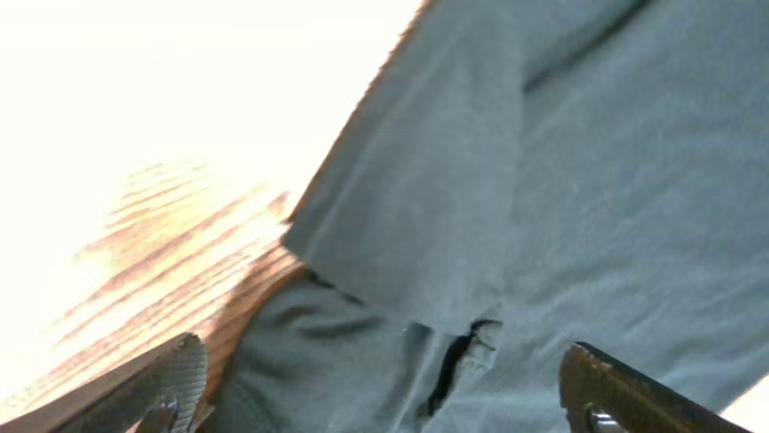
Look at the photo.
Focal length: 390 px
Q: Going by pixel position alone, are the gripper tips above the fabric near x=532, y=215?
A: No.
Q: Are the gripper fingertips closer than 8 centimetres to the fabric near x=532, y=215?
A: No.
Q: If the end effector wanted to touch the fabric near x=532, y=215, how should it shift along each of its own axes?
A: 9.2 centimetres to the right / 3.4 centimetres down / 14.9 centimetres forward.
